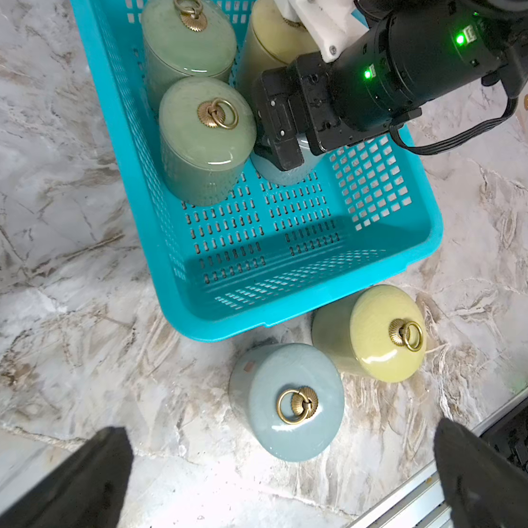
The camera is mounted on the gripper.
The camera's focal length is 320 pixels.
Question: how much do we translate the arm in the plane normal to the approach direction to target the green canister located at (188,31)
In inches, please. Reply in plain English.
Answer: 3.1 inches to the left and 4.9 inches up to line up with the green canister located at (188,31).

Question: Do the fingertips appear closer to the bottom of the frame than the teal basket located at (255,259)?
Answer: Yes.

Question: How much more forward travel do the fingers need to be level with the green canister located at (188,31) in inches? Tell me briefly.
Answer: Around 9.9 inches forward.

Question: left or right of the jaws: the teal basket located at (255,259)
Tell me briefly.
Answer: left

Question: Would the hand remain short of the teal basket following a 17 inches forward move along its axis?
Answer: No

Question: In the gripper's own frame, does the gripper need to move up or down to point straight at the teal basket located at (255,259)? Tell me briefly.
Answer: You'd move down.

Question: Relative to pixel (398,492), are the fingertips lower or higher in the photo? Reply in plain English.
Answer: The fingertips are higher in the photo.

